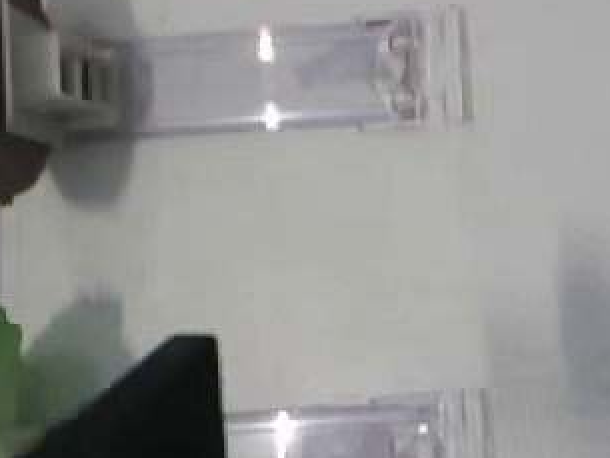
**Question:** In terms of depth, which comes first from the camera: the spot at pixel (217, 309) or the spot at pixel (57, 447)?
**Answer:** the spot at pixel (57, 447)

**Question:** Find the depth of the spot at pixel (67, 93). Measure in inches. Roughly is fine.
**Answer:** 12 inches

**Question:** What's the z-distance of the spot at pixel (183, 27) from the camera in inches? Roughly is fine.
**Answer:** 14 inches

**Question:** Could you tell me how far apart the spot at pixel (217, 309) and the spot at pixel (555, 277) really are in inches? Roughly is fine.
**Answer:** 4 inches

